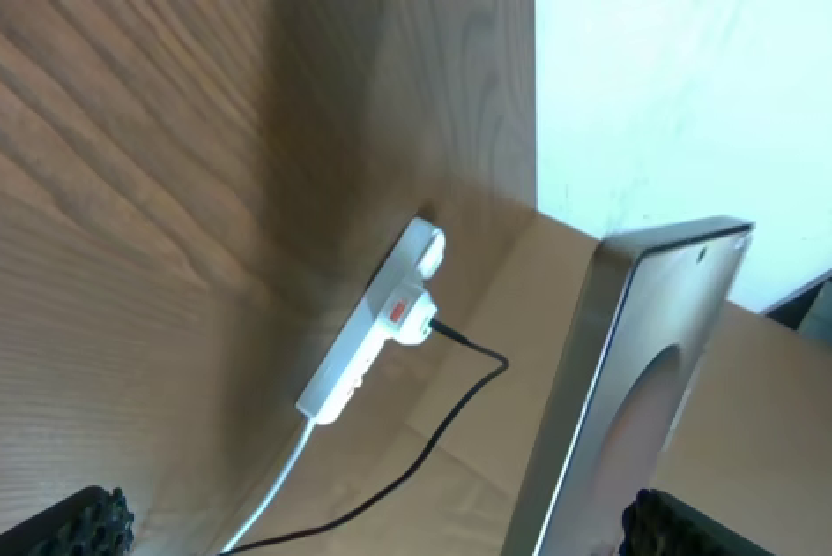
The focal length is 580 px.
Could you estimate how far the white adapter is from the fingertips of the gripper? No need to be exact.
about 16 inches

